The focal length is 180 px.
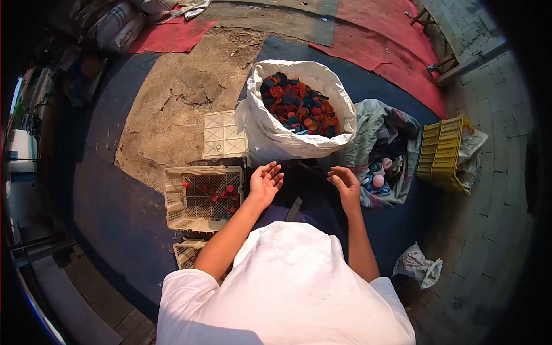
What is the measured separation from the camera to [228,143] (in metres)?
1.149

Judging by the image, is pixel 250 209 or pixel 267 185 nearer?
pixel 250 209

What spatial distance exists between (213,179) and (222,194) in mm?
109

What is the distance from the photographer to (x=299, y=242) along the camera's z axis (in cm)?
34.7

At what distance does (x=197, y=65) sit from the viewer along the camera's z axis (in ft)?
4.818

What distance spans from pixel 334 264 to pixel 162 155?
1.728 meters

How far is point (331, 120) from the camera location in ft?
2.242

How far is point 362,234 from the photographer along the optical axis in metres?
0.412

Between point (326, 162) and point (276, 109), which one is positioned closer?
point (276, 109)

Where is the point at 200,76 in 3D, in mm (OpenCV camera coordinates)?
(-706, -974, 1483)

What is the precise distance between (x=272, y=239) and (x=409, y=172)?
83.0 cm

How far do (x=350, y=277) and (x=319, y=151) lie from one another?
40.1 centimetres

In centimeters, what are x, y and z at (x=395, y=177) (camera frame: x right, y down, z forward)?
(68.6, 2.2, 79.3)

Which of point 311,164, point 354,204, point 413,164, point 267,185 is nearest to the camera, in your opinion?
point 354,204

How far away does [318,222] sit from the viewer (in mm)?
537

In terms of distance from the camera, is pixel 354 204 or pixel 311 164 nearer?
pixel 354 204

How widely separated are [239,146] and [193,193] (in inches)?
17.06

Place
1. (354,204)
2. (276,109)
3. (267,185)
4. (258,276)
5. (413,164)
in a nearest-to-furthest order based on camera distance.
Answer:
(258,276) < (354,204) < (267,185) < (276,109) < (413,164)

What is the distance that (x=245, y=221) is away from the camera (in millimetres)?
461

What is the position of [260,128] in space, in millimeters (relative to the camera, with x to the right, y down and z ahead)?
(-31, -144, 556)

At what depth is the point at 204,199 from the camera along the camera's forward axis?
103.8 cm

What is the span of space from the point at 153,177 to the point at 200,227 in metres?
1.068

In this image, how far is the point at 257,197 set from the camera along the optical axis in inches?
19.13
